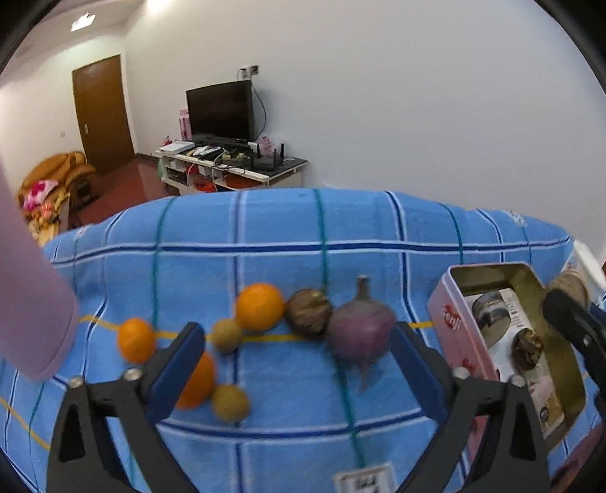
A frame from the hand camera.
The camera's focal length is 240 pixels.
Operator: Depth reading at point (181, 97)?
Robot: Somewhere near 180.0 cm.
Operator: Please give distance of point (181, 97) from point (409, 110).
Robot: Straight line: 214.0 cm.
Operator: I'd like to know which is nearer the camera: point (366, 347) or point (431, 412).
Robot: Point (431, 412) is in front.
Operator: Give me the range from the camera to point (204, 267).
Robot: Somewhere near 19.5 cm.
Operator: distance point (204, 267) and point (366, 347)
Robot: 14.8 cm or so.
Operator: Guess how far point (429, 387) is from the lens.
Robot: Roughly 6.5 cm.
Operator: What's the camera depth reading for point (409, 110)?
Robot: Roughly 94.0 cm.
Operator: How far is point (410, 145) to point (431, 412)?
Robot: Somewhere around 125.4 cm.
